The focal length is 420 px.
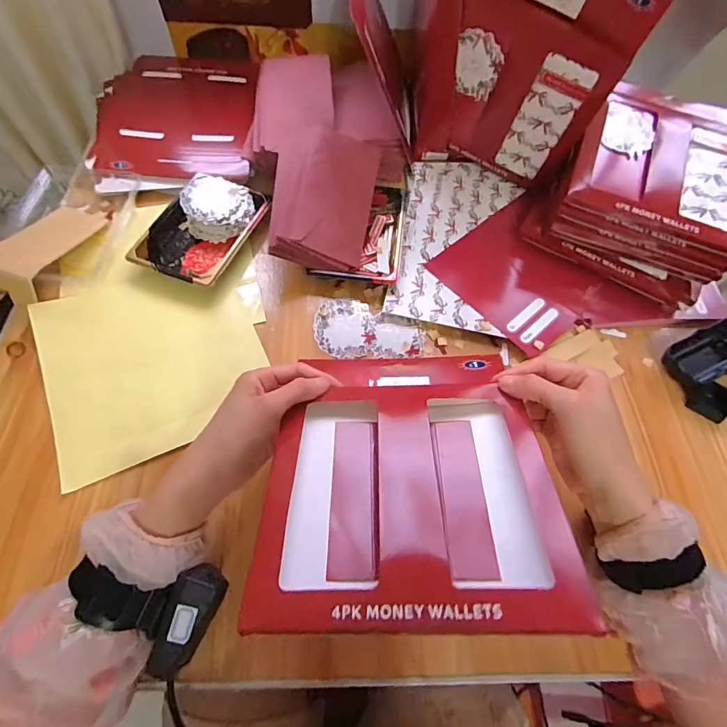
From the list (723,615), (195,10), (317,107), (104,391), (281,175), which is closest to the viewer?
(723,615)

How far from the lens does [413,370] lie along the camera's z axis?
390mm

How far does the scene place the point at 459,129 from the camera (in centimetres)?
57.4

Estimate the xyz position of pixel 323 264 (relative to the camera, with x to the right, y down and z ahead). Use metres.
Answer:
(-0.047, -0.117, 0.494)

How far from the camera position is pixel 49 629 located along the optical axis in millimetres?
275

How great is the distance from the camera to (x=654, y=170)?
534mm

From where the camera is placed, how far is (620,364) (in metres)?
0.471

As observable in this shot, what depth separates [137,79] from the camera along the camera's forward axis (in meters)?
0.633

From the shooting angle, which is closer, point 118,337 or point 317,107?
point 118,337

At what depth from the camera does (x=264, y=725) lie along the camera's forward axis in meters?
0.416

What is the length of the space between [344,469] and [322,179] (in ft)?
1.174

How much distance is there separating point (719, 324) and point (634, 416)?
0.168 m

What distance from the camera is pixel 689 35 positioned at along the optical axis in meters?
0.647

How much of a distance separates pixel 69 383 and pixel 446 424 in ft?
1.262

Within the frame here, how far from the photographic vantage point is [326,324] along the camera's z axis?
1.578ft

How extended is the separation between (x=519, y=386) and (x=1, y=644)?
0.397m

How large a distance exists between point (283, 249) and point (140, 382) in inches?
8.30

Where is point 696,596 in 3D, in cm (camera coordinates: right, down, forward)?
(22.3, 15.6, 28.1)

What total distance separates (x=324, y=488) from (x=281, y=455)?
4.0 centimetres

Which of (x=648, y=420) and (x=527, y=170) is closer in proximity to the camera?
(x=648, y=420)

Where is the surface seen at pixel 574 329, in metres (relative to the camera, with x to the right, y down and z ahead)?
(0.246, -0.039, 0.490)

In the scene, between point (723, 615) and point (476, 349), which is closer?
point (723, 615)

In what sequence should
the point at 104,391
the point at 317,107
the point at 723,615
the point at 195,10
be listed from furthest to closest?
1. the point at 195,10
2. the point at 317,107
3. the point at 104,391
4. the point at 723,615
